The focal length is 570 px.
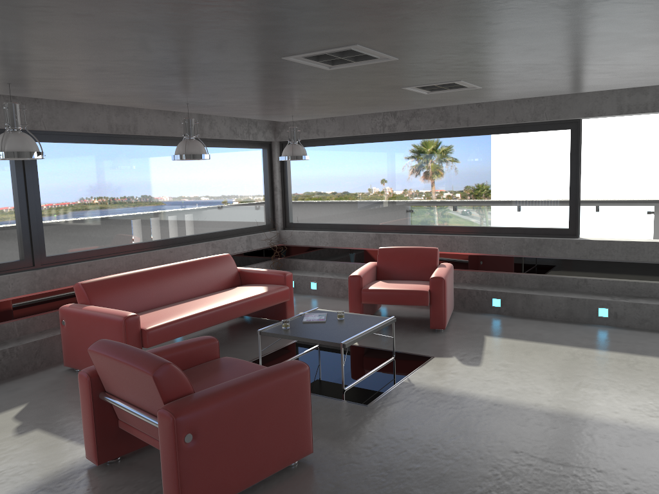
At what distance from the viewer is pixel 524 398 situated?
15.4 feet

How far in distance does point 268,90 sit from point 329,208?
4367 millimetres

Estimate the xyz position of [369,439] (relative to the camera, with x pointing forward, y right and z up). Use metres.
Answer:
(4.07, 0.29, -1.37)

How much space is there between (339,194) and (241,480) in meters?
6.28

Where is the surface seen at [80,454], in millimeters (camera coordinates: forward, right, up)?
(3988, -1738, -1450)

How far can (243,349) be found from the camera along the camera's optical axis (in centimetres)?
629

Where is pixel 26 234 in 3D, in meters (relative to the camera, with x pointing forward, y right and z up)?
(6.12, -3.25, 0.13)

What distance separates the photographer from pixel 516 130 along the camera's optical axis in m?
7.54

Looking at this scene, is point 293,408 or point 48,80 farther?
point 48,80

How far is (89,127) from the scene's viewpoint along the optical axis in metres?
6.59

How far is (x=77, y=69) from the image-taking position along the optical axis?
3.83 metres

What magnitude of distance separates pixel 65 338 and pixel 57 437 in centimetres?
164

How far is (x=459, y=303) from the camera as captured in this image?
7.71 metres

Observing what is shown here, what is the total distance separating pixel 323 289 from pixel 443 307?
267cm

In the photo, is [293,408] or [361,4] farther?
[293,408]

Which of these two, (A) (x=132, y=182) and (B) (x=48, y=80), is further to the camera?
(A) (x=132, y=182)

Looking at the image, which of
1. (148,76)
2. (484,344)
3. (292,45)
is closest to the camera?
(292,45)

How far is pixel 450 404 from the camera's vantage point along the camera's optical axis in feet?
15.1

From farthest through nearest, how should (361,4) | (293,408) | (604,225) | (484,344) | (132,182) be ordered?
(604,225)
(132,182)
(484,344)
(293,408)
(361,4)

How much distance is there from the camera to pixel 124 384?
3448 millimetres

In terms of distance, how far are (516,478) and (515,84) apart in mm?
3434

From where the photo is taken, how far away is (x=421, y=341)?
20.8ft

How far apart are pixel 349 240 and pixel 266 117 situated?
2515 mm
